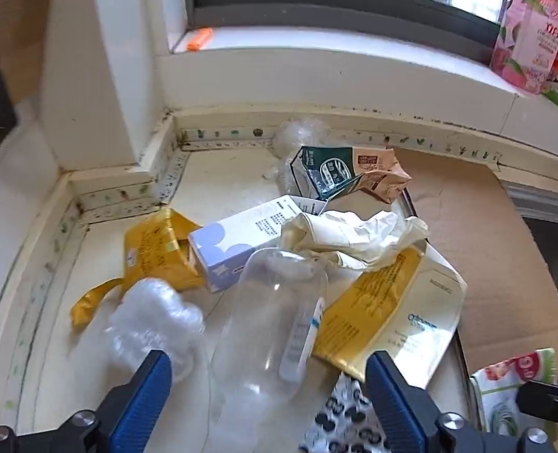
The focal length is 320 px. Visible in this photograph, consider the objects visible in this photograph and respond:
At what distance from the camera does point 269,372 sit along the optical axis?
0.160 meters

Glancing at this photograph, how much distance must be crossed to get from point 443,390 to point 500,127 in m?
0.368

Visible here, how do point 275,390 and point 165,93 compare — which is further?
point 165,93

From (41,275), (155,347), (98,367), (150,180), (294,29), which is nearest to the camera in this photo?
(155,347)

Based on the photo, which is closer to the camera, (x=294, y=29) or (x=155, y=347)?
(x=155, y=347)

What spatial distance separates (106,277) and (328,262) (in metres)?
0.179

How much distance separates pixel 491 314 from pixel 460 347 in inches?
1.88

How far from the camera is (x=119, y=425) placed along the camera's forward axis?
0.063m

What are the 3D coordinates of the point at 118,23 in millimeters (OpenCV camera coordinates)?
(-123, -169, 195)

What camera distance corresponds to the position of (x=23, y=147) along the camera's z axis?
7.93 inches

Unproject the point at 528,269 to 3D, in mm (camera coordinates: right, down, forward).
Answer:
(253, 32, 251)

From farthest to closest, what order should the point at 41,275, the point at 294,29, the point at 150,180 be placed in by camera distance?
the point at 294,29 → the point at 150,180 → the point at 41,275

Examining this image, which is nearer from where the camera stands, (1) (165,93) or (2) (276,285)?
(2) (276,285)

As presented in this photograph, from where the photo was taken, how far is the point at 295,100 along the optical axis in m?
0.344

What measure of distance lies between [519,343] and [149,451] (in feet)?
0.952

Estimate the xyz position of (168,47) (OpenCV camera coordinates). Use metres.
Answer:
(-0.111, -0.192, 0.285)

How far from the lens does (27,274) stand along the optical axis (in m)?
0.196

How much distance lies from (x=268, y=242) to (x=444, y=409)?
0.566 ft

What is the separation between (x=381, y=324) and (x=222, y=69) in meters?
0.287

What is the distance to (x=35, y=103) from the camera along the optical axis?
204 mm

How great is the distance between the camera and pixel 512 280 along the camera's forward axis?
0.785 feet

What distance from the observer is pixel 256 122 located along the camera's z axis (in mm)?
350

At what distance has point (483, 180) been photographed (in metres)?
0.339
